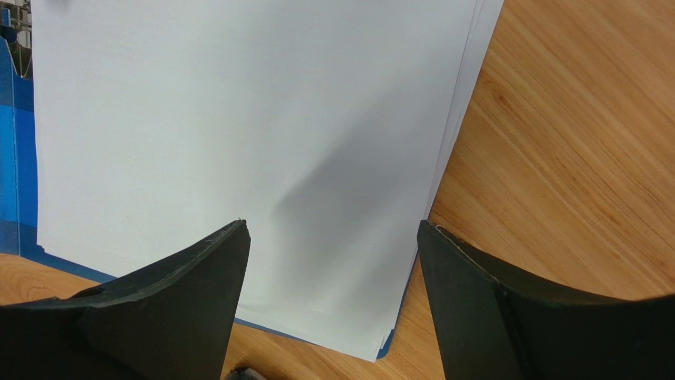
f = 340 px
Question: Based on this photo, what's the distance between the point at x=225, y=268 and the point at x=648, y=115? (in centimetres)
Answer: Around 19.2 centimetres, point to point.

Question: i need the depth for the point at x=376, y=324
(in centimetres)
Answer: Approximately 19.5 centimetres.

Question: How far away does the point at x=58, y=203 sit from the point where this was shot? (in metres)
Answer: Estimated at 0.201 metres.

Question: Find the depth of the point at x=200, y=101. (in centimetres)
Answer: Looks like 17.5 centimetres.

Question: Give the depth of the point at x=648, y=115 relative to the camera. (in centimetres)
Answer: The depth is 15.1 centimetres.

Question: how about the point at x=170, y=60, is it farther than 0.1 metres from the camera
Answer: Yes

